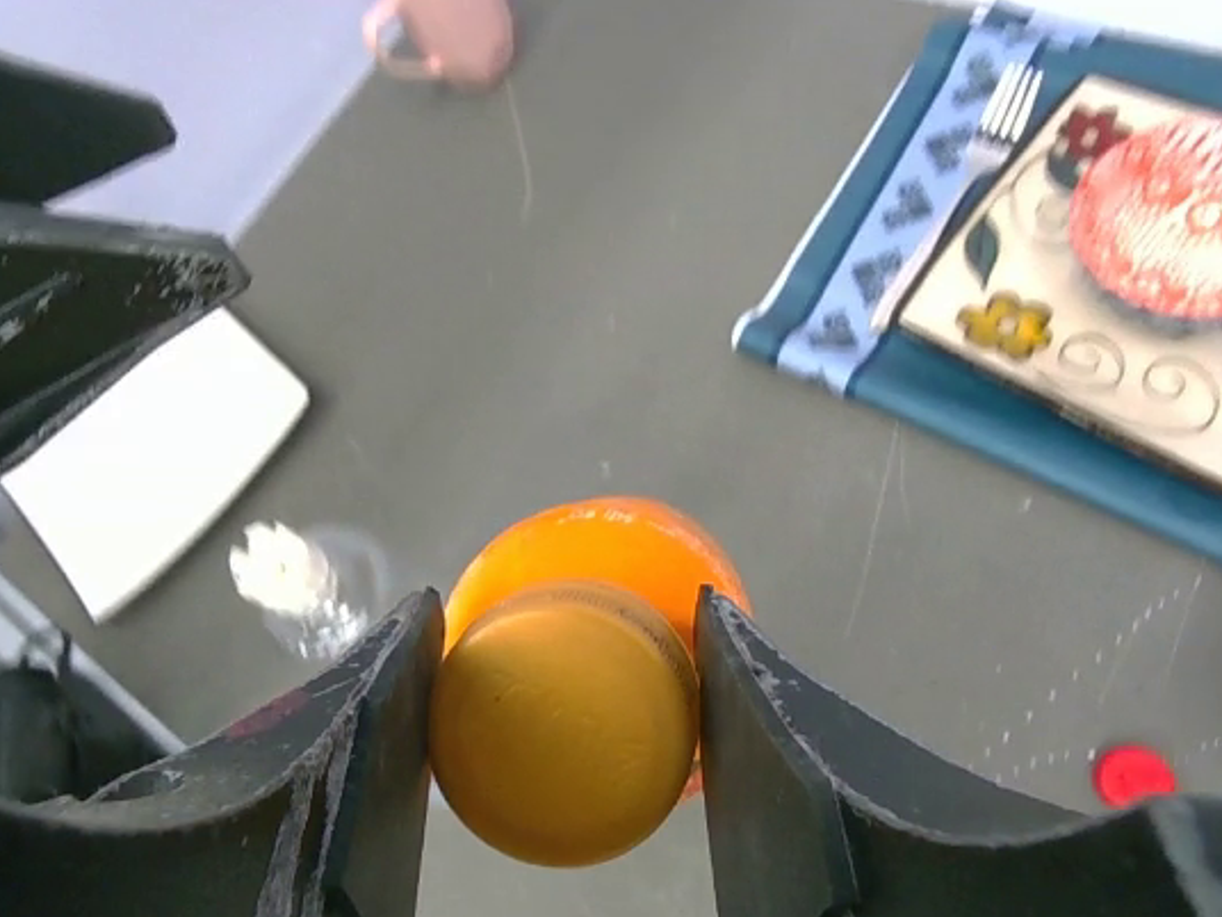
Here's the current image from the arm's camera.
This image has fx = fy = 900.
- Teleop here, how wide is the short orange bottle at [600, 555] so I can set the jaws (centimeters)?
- To grasp the short orange bottle at [600, 555], the gripper must open about 3.8 cm.
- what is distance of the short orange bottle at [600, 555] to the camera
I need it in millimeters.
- The z-distance from the camera to the short orange bottle at [600, 555] is 157 mm.
